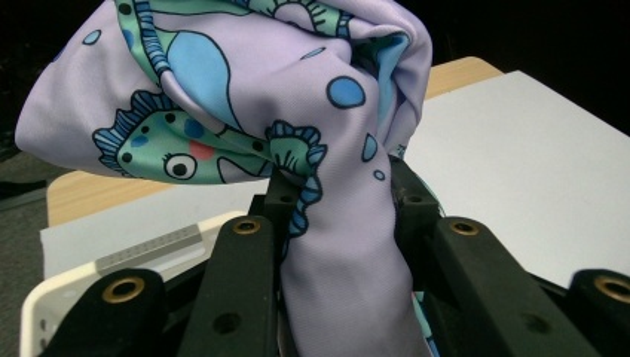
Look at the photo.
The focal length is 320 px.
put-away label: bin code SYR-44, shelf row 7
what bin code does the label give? bin code SYR-44
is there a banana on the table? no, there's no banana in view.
Report the depth value at the cloth located at (338, 246). In centimetres, please. 7.5 cm
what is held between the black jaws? fabric
I need to know: is the spot at pixel (92, 179) nearer the camera than the spot at pixel (202, 101) is? No
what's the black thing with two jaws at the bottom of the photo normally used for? gripping and picking things up
